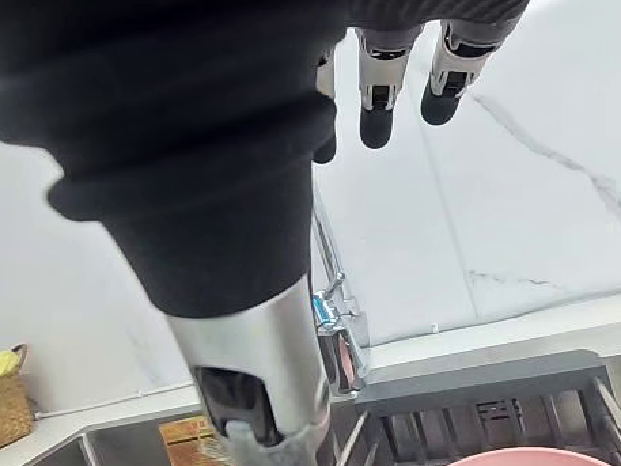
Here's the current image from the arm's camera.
Measured from the camera, the surface at (122, 372) is 64.5 centimetres away.
In camera coordinates, the surface at (541, 404) has a depth of 30.8 centimetres.
In this image, the depth of the surface at (400, 143) is roughly 51.3 centimetres.
